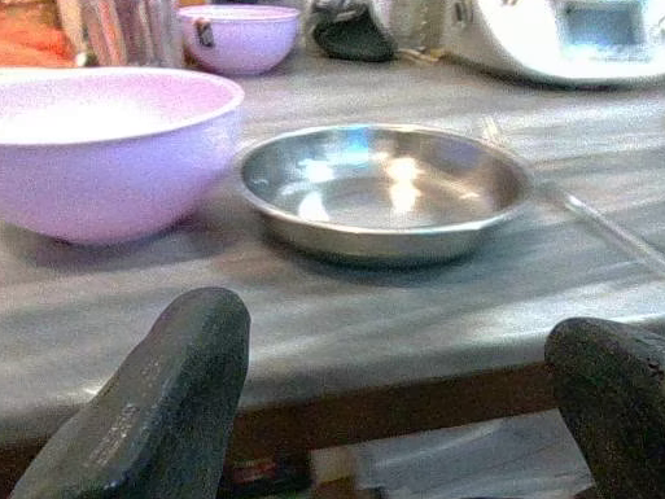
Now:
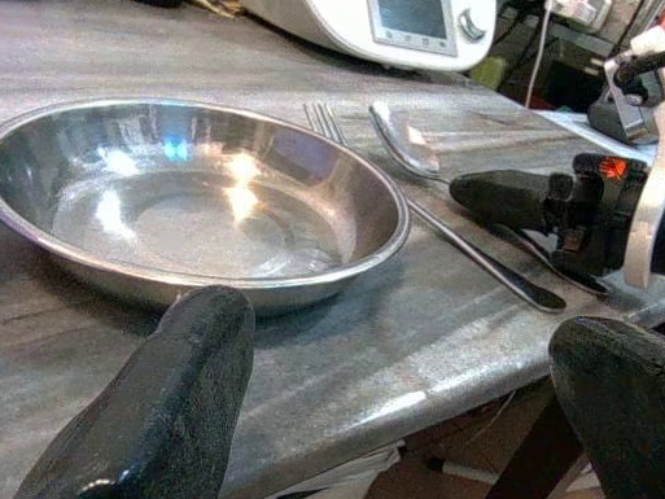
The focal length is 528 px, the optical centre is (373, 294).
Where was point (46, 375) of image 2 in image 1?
[256, 290]
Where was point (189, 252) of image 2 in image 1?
[361, 226]
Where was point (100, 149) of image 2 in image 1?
[308, 161]
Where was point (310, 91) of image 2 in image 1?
[492, 112]
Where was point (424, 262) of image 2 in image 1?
[563, 238]
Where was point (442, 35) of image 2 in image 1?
[637, 45]
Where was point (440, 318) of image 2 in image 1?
[564, 278]
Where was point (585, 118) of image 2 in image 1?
out of view
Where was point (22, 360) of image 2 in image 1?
[244, 282]
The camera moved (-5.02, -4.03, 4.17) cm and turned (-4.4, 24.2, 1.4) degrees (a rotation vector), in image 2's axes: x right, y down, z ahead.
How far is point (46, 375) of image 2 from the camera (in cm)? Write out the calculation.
In image 1: (256, 290)
Lens distortion: small
With the camera's turn undone = (256, 290) rotated by (4.4, -24.2, -1.4) degrees = (-22, 250)
Disparity in y = 250 - 375 = -125 px
Pixels from centre = 250 - 294 = -44 px
Depth = (focal length * move down - pixels from centre * move ahead) / disparity = (528 * (-4.03) - (-44) * 4.17) / (-125) = (-2127.84 - (-183.48)) / (-125) = -1944.36 / (-125) = 15.6 cm
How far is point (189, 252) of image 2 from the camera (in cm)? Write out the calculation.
In image 1: (361, 226)
Lens distortion: small
With the camera's turn undone = (361, 226) rotated by (4.4, -24.2, -1.4) degrees = (117, 177)
Disparity in y = 177 - 252 = -75 px
Pixels from centre = 177 - 294 = -117 px
Depth = (focal length * move down - pixels from centre * move ahead) / disparity = (528 * (-4.03) - (-117) * 4.17) / (-75) = (-2127.84 - (-487.89)) / (-75) = -1639.95 / (-75) = 21.9 cm
